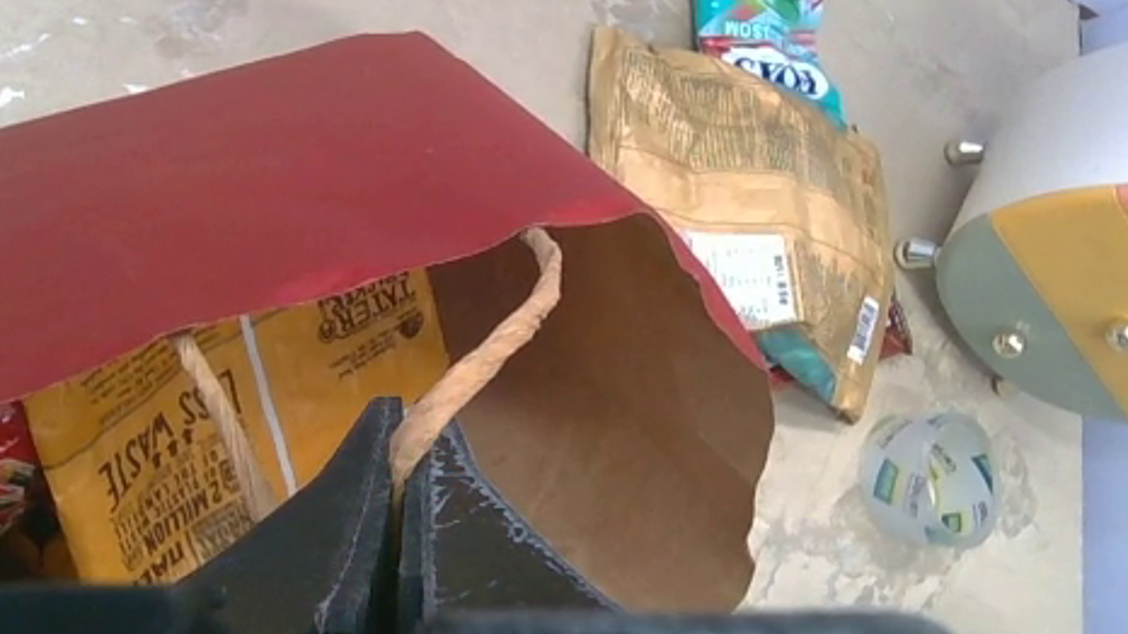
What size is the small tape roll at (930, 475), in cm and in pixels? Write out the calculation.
Actual span ≈ 8.9 cm
Edge pixels: (921, 415), (937, 545)
Span in the image = √((937 - 921)² + (545 - 415)²) = 131 px
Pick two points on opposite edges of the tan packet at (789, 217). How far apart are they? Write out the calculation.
Actual span ≈ 27.4 cm
Edge pixels: (631, 34), (888, 331)
Span in the image = √((888 - 631)² + (331 - 34)²) = 393 px
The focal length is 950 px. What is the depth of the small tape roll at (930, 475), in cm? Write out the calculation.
Distance = focal length · actual span / span in the image = 950 · 8.9 / 131 = 64.5 cm
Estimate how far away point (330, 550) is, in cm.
8.5
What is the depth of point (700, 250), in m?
0.564
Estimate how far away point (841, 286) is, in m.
0.594
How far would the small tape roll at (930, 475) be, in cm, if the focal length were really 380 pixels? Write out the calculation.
Distance = focal length · actual span / span in the image = 380 · 8.9 / 131 = 25.8 cm
